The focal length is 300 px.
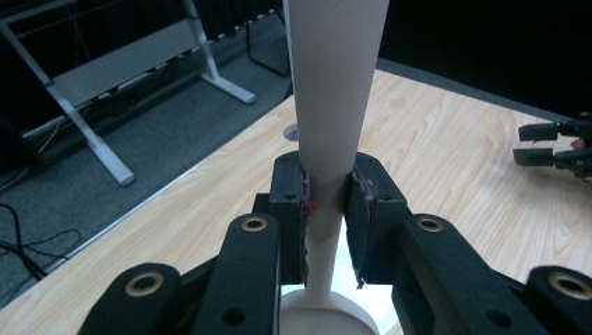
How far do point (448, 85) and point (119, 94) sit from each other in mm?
1806

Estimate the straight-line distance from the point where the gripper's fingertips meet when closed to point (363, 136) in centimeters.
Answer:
41.1

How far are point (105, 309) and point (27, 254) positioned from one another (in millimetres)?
1447

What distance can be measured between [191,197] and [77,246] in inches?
37.25

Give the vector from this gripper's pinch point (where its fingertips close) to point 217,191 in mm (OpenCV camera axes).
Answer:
(-129, 31, 348)

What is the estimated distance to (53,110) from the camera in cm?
159.4

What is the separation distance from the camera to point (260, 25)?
7.737ft

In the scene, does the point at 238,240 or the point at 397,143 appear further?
the point at 397,143

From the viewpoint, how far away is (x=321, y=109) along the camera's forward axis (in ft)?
0.243

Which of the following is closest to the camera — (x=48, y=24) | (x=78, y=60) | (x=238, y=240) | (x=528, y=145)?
(x=238, y=240)

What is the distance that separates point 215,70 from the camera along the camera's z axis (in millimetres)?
1705

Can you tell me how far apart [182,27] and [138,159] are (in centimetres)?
69.5

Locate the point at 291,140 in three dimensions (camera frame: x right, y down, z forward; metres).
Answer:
(-0.006, -0.046, 0.521)

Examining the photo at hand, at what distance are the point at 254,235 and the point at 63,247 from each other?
53.92 inches

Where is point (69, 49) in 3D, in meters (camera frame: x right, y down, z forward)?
(-1.063, -0.554, 1.413)

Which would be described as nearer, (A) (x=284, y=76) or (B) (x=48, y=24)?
(B) (x=48, y=24)

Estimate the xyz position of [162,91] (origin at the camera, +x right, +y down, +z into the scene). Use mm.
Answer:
(-788, -452, 1799)

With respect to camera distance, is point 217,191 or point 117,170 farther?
point 117,170

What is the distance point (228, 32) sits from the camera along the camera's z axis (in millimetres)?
2242

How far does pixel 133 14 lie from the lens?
61.59 inches

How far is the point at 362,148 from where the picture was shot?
48.7cm

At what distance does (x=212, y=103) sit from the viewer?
64.73 inches

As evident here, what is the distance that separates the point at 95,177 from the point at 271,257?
1.558m

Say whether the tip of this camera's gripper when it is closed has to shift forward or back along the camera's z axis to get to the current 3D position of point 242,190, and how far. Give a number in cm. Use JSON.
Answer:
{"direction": "forward", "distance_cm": 34.4}

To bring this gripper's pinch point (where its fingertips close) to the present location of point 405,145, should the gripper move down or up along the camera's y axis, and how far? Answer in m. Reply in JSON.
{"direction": "up", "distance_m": 0.040}

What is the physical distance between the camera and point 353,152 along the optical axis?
0.088 meters

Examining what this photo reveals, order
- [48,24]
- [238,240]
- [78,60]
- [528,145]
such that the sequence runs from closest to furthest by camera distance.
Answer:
[238,240]
[528,145]
[48,24]
[78,60]
